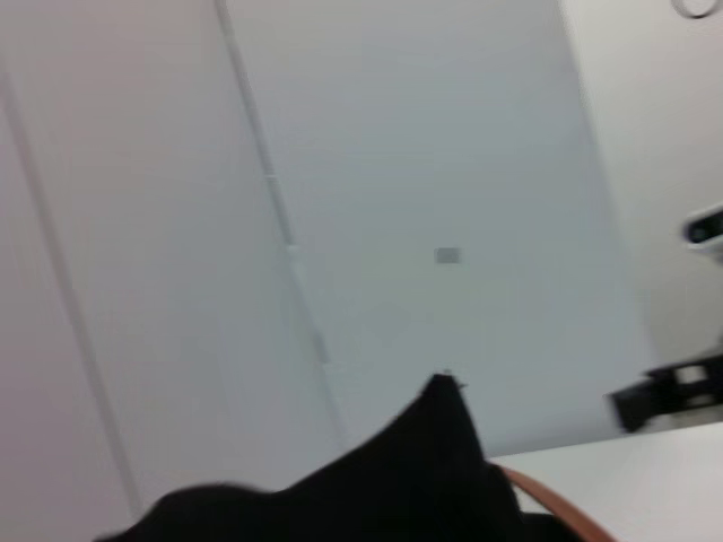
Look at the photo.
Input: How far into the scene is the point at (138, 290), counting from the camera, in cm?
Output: 64.0
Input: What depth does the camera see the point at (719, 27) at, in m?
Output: 1.529
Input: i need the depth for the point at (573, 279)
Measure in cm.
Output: 88.7
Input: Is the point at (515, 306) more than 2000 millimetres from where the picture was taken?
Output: no
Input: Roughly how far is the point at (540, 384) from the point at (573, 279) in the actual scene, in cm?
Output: 14.6
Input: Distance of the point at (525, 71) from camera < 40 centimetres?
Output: no
